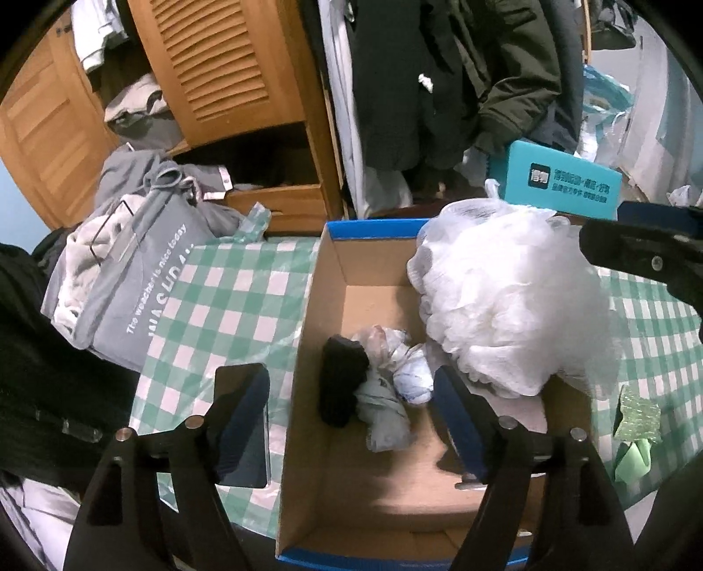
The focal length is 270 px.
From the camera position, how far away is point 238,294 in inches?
14.94

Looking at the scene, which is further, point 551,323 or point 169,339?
point 169,339

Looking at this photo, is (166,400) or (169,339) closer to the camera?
(166,400)

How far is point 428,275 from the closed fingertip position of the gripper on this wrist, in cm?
7.9

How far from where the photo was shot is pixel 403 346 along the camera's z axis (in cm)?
27.9

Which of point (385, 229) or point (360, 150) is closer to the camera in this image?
point (385, 229)

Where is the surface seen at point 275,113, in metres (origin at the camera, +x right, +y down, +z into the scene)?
(-0.180, -0.440, 0.522)

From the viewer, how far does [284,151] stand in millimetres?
919

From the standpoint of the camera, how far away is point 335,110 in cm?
51.8

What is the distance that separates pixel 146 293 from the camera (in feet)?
1.191

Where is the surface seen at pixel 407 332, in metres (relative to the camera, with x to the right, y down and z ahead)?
(0.067, 0.042, 0.306)

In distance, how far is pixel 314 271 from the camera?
0.781ft

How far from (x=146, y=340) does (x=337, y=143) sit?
24.92 inches

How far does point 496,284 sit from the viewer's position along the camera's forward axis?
0.132 meters

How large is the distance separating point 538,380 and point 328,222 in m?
0.234

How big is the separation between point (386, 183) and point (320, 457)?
2.289 ft

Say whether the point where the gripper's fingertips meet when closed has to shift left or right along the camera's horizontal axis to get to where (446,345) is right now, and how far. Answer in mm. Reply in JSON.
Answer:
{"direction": "right", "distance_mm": 60}

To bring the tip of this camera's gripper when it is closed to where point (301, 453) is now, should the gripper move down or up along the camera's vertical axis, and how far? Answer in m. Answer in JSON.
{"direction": "down", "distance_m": 0.086}

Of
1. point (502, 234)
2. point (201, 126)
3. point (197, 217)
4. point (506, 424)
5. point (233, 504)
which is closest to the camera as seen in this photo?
point (506, 424)

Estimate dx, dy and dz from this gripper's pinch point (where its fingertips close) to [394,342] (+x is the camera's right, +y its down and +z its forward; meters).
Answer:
(0.047, 0.015, 0.153)

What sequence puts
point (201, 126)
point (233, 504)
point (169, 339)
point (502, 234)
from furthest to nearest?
point (201, 126)
point (169, 339)
point (233, 504)
point (502, 234)

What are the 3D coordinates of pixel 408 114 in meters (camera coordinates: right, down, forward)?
(0.112, -0.349, 0.425)

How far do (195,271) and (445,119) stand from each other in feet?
1.814

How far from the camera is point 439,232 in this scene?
0.171m

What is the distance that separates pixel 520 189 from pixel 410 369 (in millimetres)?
448

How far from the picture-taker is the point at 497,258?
0.139 metres

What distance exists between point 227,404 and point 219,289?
0.349 meters
